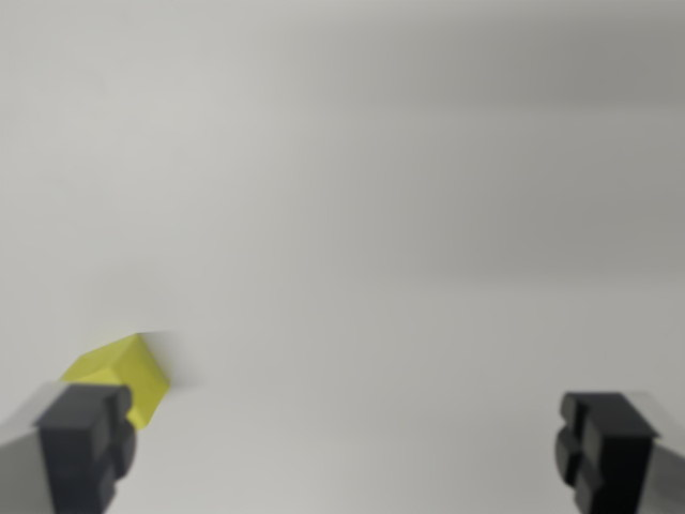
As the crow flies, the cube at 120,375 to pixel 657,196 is 16.3 in.
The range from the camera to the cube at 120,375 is 15.5 in.
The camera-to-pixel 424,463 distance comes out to 19.0 in.
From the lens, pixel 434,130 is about 15.1 in away.
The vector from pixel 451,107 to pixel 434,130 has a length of 0.7 in.
